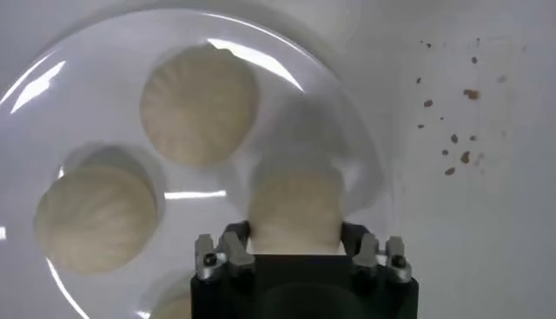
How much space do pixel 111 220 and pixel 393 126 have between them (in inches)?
9.17

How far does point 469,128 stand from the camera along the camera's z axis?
10.00 inches

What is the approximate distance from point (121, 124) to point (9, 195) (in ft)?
0.322

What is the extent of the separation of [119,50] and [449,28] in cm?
27.0

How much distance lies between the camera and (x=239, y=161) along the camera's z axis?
0.242m

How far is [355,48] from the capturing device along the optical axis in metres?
0.242

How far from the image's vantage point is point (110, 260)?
0.665ft

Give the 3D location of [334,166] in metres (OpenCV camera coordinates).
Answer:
(0.045, 0.003, 0.244)

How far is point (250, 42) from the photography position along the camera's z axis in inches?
8.68

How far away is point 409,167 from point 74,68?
28.1 centimetres

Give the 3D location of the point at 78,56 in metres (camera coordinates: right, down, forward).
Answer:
(-0.150, -0.079, 0.212)

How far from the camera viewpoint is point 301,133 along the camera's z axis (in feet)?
0.790

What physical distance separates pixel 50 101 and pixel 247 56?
152 mm

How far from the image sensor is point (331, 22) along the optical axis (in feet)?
0.783

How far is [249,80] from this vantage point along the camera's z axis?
0.746 feet

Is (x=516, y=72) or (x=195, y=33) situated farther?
(x=516, y=72)

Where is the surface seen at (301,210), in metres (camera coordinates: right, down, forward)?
(0.016, 0.036, 0.219)

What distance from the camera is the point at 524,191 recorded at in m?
0.262

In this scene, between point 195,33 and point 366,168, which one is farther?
point 366,168

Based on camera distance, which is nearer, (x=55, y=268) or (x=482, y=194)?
(x=55, y=268)

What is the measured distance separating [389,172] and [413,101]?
0.213 feet
